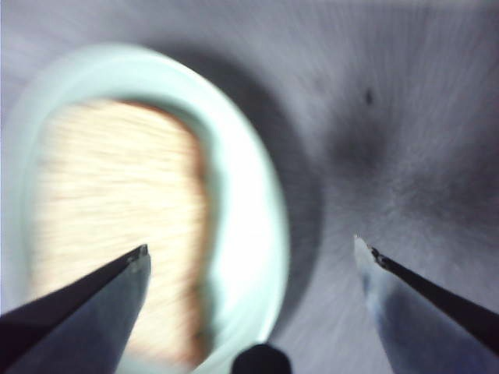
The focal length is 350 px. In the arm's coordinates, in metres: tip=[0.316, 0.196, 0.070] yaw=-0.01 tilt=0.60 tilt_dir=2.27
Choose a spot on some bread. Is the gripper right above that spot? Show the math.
Bread: at (118, 202)
Where the gripper would land: (298, 242)
Offset right in the picture: about -0.106 m
Offset up in the picture: about 0.021 m
Picture right, in the arm's axes = (cos(yaw), sin(yaw)) = (cos(-0.01), sin(-0.01)) = (1.000, -0.010)
Picture up, in the arm's axes = (-sin(yaw), cos(yaw)) = (0.010, 1.000)
Move = offset right * picture right + offset up * picture up = -0.106 * (1.000, -0.010) + 0.021 * (0.010, 1.000) = (-0.106, 0.022) m
Goal = tip + move = (0.316, 0.196) + (-0.106, 0.022) = (0.210, 0.218) m
Distance to move = sqrt((-0.106)^2 + 0.022^2) = 0.108 m
Lined up (within 0.02 m)? 0.108 >= 0.02, so no
